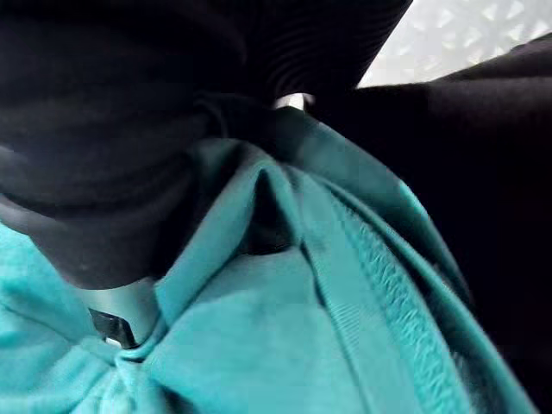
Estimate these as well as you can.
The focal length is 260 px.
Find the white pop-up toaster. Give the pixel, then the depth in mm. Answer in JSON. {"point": null, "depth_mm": null}
